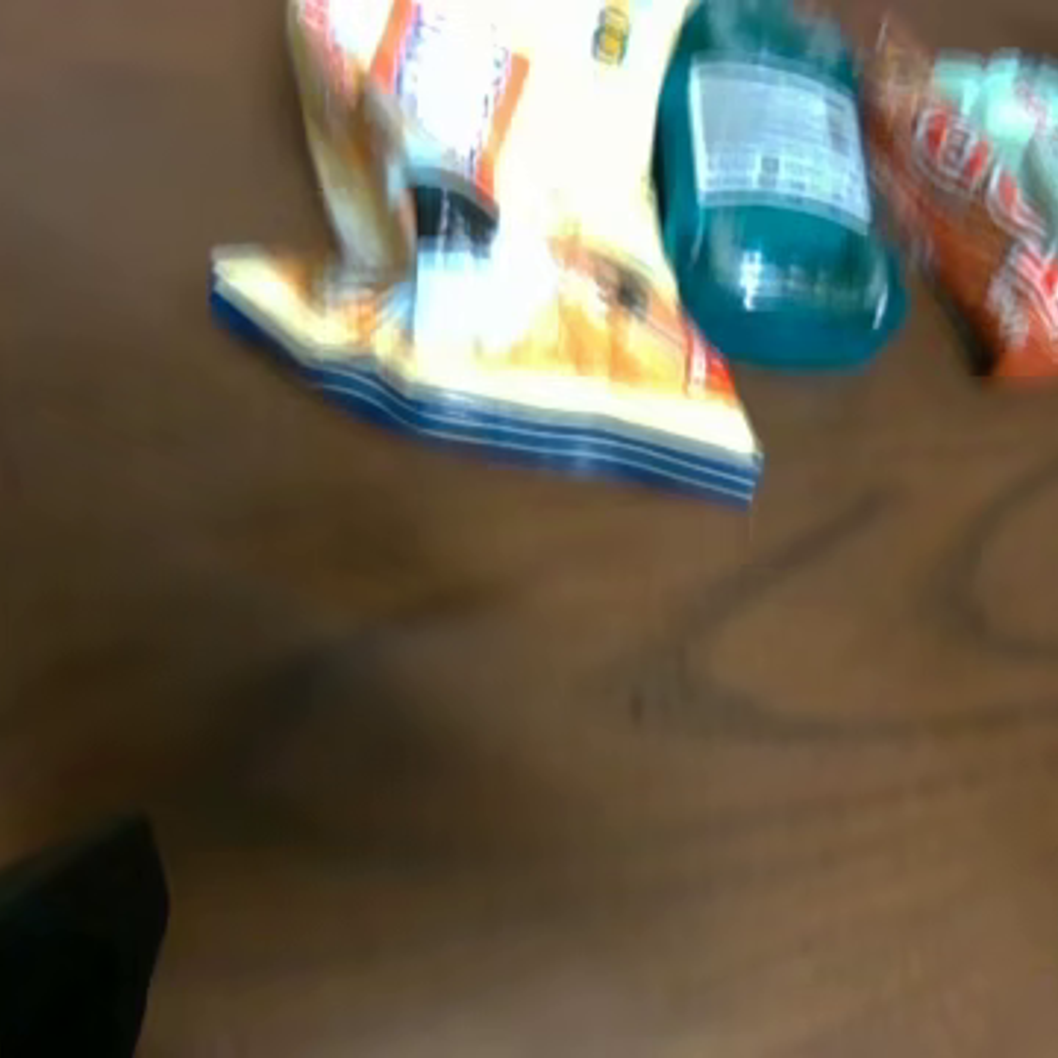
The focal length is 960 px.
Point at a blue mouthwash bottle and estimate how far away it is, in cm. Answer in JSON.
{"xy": [786, 268], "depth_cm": 28.1}
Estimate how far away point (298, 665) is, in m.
0.23
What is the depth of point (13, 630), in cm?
21.1
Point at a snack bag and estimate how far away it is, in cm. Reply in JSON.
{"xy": [968, 218], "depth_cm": 33.8}
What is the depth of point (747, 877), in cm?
23.3
